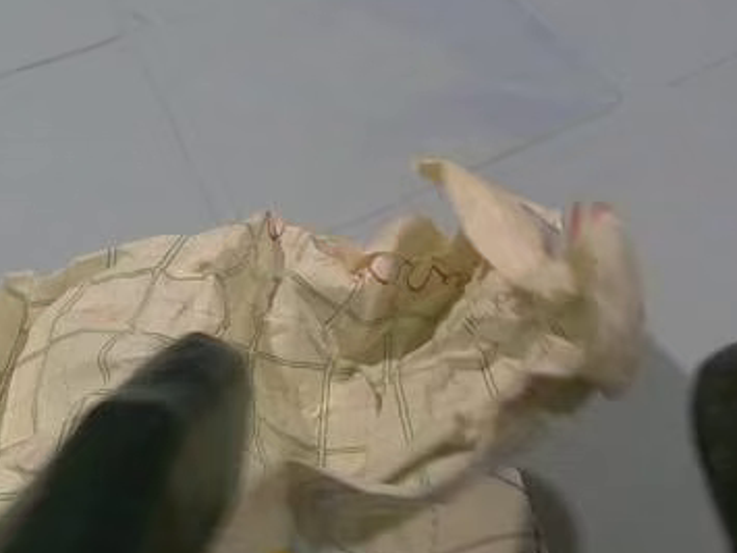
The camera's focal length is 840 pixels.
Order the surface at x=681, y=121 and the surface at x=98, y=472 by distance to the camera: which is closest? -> the surface at x=98, y=472
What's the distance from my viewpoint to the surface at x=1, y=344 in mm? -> 123 millimetres
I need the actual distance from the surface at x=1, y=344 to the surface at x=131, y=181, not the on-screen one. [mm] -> 84 millimetres
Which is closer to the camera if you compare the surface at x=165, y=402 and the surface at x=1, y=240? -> the surface at x=165, y=402
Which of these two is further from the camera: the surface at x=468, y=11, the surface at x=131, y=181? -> the surface at x=468, y=11
